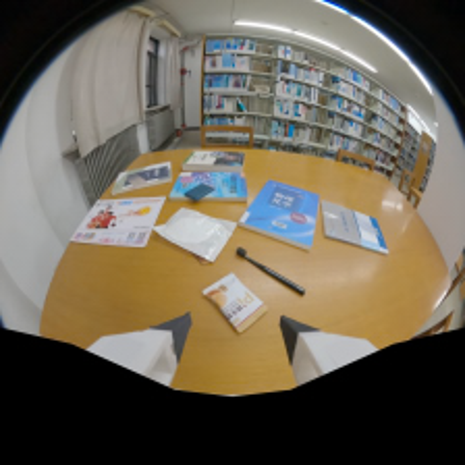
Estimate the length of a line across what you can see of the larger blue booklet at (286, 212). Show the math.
Physical size ≈ 19.8 cm
Edges: (253, 201), (314, 222)
Apparent size = √((314 − 253)² + (222 − 201)²) = 65 px
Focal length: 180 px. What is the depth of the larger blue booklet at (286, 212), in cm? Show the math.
Distance = focal length × physical size / apparent size = 180 × 19.8 / 65 = 54.8 cm
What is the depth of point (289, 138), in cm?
229.8
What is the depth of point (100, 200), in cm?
57.8
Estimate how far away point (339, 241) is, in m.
0.465
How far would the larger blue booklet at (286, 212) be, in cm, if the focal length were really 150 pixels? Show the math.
Distance = focal length × physical size / apparent size = 150 × 19.8 / 65 = 45.7 cm
